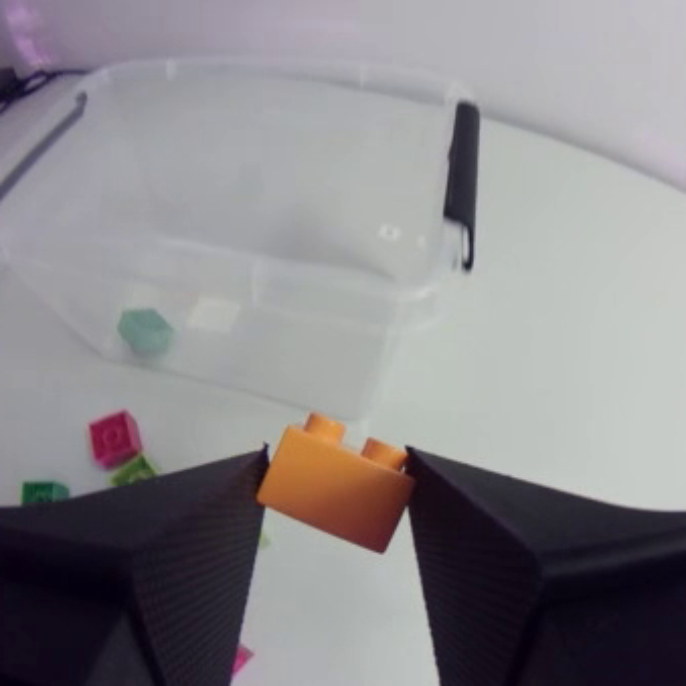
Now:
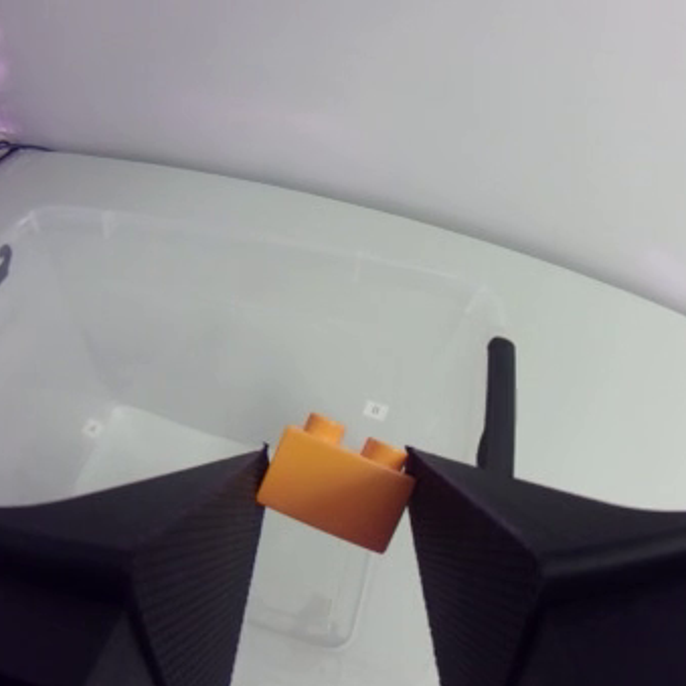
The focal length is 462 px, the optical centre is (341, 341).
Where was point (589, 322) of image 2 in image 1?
[583, 182]
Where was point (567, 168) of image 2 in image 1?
[554, 51]
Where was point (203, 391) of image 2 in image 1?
[242, 210]
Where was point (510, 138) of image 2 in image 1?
[501, 27]
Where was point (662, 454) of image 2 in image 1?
[655, 290]
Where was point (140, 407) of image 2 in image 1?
[186, 242]
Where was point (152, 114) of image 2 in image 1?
[184, 29]
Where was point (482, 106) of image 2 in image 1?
[474, 0]
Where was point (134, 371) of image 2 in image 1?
[183, 201]
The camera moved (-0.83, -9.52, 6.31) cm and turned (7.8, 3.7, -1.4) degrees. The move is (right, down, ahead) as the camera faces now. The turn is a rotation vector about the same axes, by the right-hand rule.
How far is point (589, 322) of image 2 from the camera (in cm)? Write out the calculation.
Same point in image 1: (583, 182)
Lens distortion: too large to triangulate
Estimated depth ≈ 44.7 cm
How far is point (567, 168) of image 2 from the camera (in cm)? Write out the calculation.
Same point in image 1: (554, 51)
Lens distortion: too large to triangulate
Estimated depth ≈ 42.8 cm
